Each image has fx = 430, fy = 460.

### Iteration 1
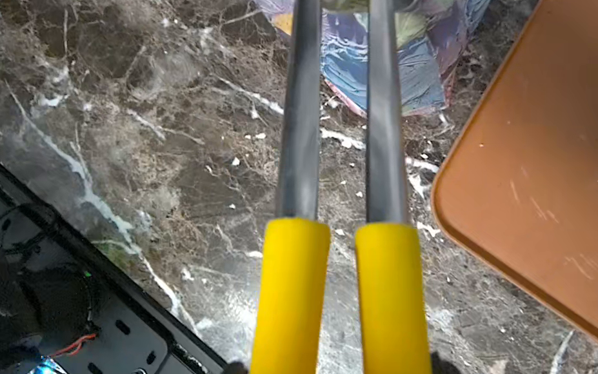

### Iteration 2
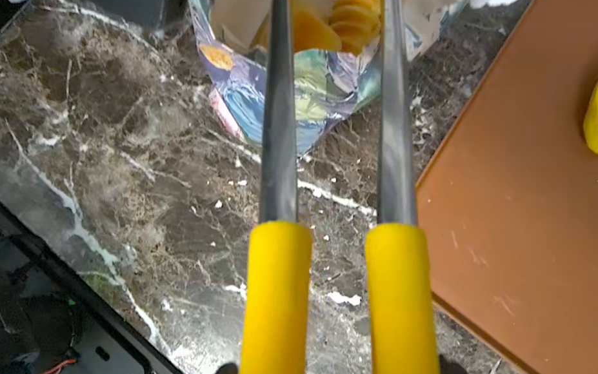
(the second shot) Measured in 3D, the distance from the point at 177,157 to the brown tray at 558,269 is 387 millimeters.
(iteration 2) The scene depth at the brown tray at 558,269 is 400 millimeters.
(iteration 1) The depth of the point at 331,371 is 367 millimeters.
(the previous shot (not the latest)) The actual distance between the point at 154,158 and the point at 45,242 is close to 118 millimeters.
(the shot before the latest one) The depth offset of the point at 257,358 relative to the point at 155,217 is -324 millimeters.
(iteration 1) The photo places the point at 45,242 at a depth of 417 millimeters.
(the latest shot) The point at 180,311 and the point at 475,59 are 381 millimeters apart.
